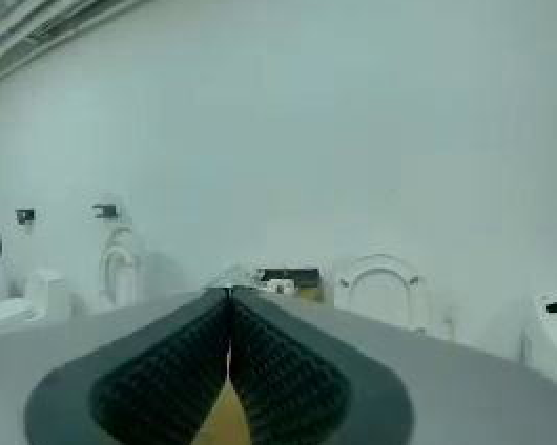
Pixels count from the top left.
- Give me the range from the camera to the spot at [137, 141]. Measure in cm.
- 184.2cm.
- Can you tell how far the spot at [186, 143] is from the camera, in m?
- 1.733m.
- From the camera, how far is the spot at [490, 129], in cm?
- 126.1cm.
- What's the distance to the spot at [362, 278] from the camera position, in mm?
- 1332mm.
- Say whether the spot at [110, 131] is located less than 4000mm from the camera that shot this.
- Yep.
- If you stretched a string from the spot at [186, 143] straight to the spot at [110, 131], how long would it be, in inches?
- 25.8in.
